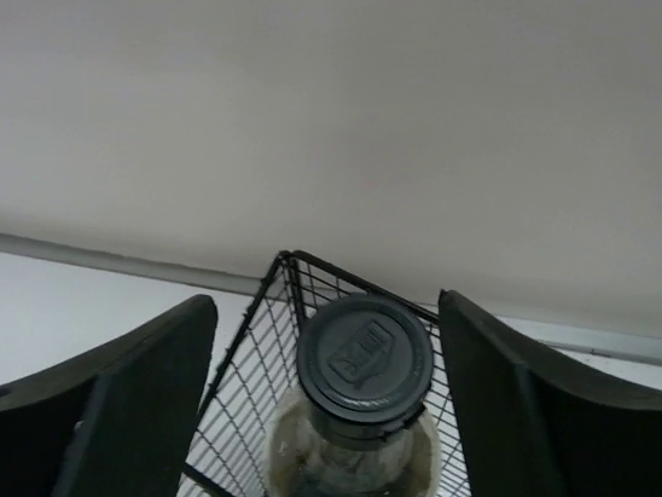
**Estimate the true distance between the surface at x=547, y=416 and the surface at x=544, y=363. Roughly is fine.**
About 2 cm.

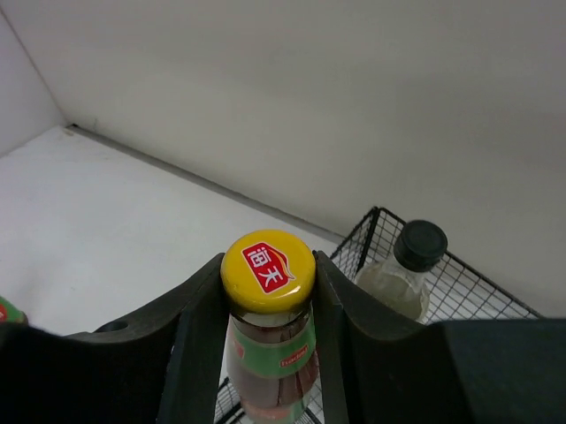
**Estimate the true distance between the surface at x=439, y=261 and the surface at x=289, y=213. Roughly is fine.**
About 42 cm.

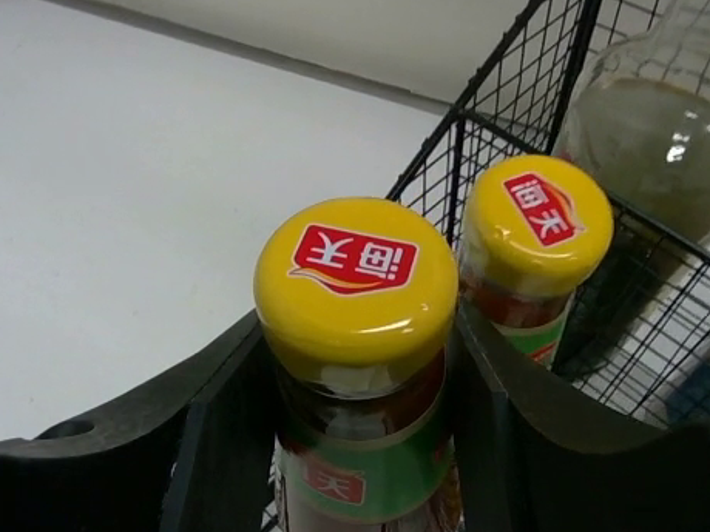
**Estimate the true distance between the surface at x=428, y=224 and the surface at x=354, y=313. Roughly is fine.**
About 2 cm.

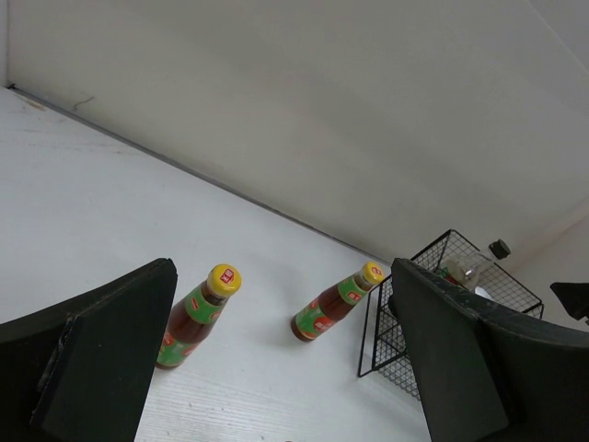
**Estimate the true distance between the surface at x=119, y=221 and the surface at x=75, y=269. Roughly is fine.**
About 11 cm.

